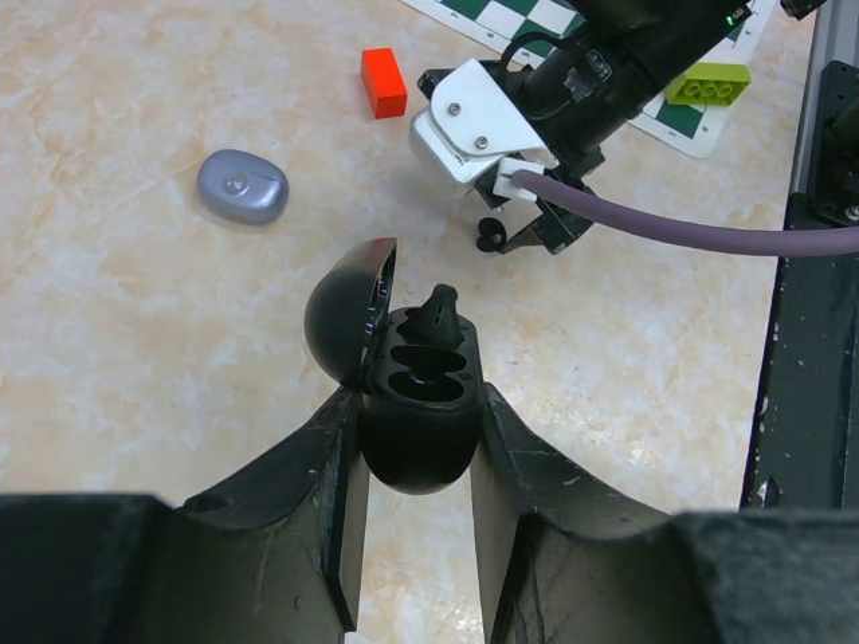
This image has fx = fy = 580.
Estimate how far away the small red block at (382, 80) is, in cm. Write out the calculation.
Actual size ≈ 5.4 cm
Edge pixels: (373, 50), (394, 115)
Size in the image = √((394 − 373)² + (115 − 50)²) = 68 px
Distance from the camera = focal length × actual size / size in the image = 580 × 5.4 / 68 = 46.1 cm
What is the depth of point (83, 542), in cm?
3.3
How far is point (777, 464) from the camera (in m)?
0.404
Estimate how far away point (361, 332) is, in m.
0.109
